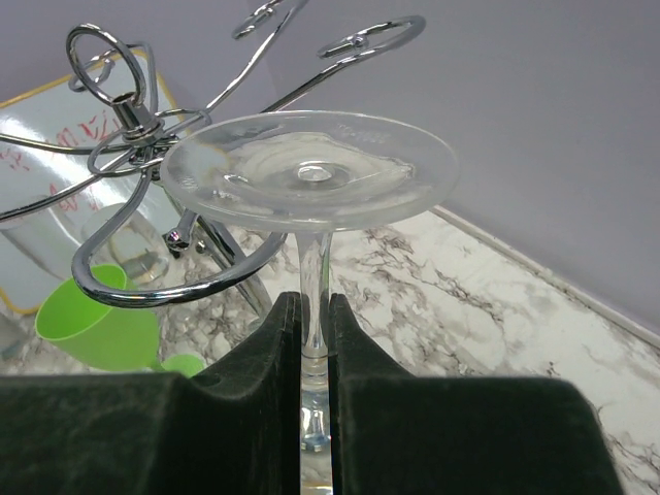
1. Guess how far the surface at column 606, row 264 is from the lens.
404 mm
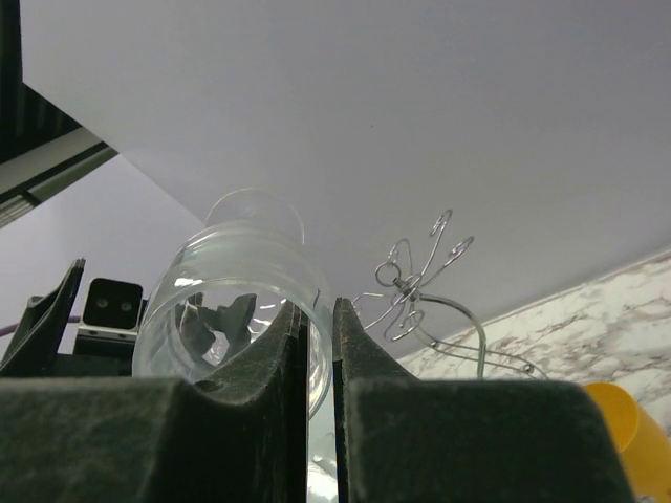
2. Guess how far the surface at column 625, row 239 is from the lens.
701 mm
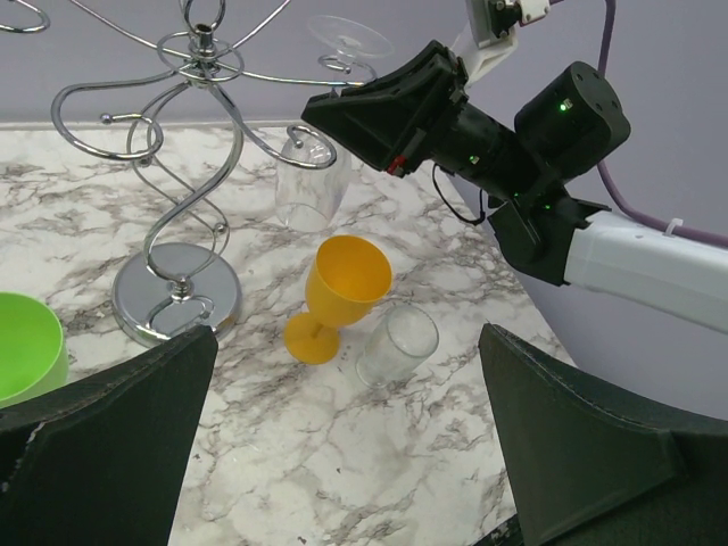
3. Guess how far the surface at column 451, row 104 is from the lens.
336 mm
